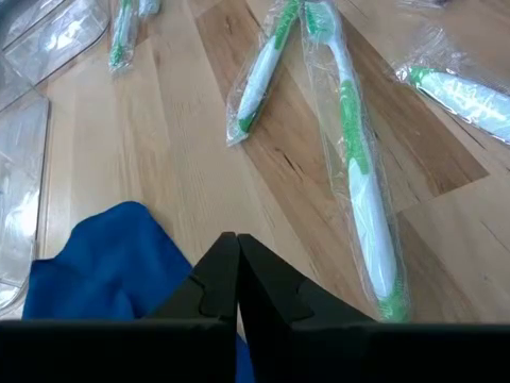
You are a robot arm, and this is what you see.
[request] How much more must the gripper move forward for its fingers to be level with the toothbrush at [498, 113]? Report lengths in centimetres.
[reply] That'd be 4.1 cm.
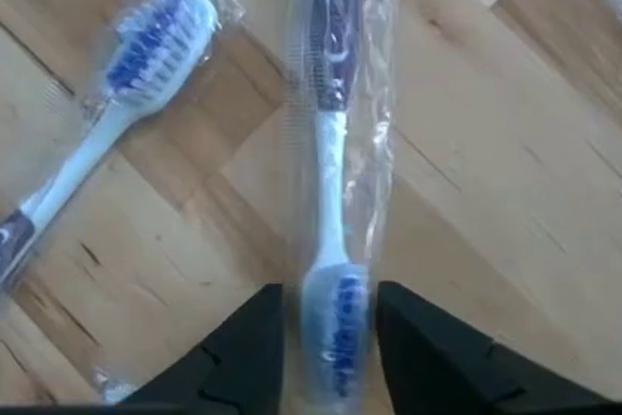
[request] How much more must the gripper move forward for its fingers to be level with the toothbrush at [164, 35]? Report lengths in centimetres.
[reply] That'd be 1.8 cm.
